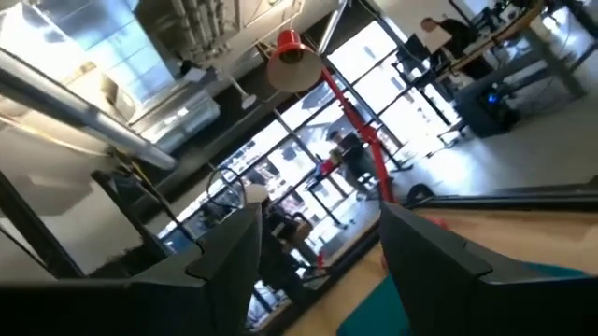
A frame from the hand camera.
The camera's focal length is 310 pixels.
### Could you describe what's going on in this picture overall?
This is a tilted view of a bright, open workspace with tall windows and exposed pipes and ducts overhead. A few people are near desks in the background, and a desk lamp rises from near a wooden surface in the foreground. Dark gripper fingers reach in from the bottom of the frame.

### What's the remaining forward stroke to the point at <392, 313> in centimeters? Format: JSON
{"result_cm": 24.1}

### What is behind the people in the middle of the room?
A wall of large, dark-framed windows is behind them.

### how to center the jaws on the point at <392, 313>? left or right, up or down, how much
Use centimeters. Format: JSON Count right and up as positive.
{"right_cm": 12.7, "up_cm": -29.7}

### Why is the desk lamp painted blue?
It isn't blue; the lamp is red.

